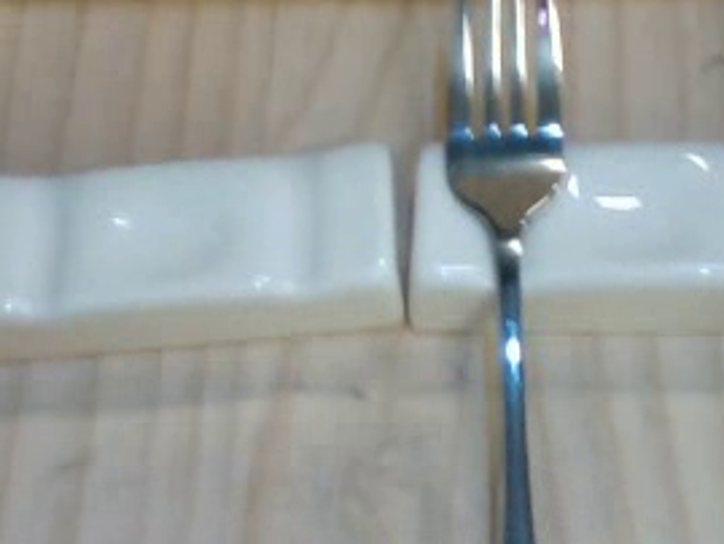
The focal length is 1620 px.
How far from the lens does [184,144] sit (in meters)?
0.41

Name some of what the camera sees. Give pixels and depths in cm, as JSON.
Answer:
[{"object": "fork", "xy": [510, 421], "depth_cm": 35.4}]

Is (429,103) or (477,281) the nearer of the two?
(477,281)

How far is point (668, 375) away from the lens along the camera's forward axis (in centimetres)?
36.9

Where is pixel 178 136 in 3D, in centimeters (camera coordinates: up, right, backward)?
(3.4, -4.6, -41.2)

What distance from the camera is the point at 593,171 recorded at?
0.37 metres

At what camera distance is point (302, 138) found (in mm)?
407

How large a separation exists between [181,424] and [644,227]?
115 millimetres

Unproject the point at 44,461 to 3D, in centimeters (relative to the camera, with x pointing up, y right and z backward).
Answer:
(-4.4, -7.3, -37.8)

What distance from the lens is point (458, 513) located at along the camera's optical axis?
361mm

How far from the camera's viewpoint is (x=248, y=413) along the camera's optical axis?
377 mm

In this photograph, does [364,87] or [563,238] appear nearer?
[563,238]

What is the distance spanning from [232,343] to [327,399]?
2.6cm

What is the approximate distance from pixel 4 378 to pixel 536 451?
0.13 metres

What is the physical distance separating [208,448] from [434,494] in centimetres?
5.4

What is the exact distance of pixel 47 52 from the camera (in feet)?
1.40

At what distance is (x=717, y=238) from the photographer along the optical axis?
1.181 ft
